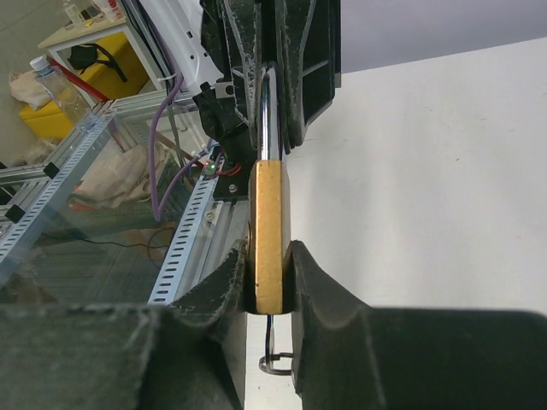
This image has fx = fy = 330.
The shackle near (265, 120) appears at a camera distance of 13 cm.
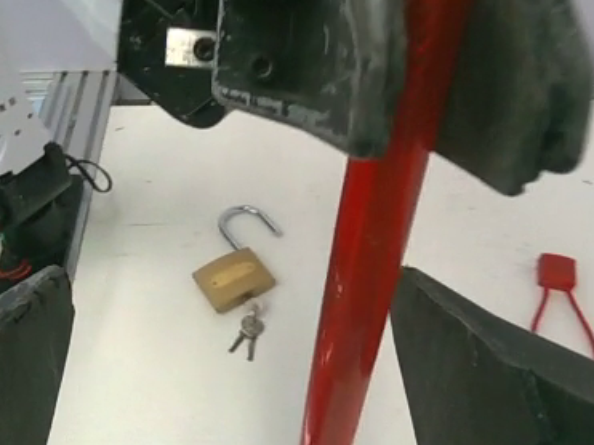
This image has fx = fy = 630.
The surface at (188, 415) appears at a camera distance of 53 cm.
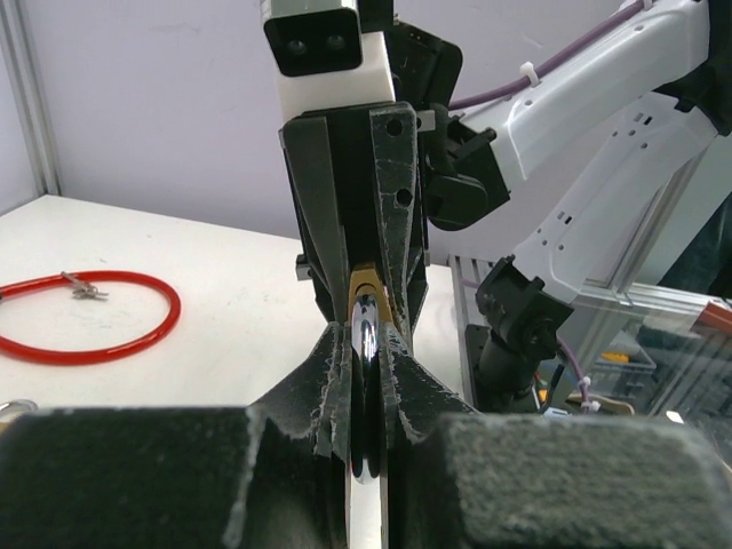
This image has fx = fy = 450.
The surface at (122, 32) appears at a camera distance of 66 cm.
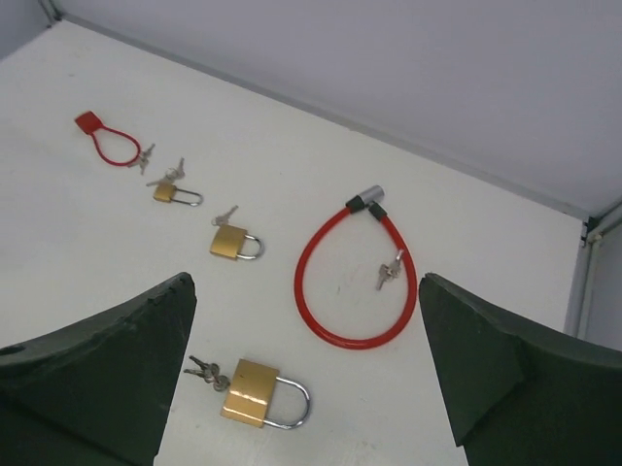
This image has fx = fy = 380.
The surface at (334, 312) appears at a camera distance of 51 cm.
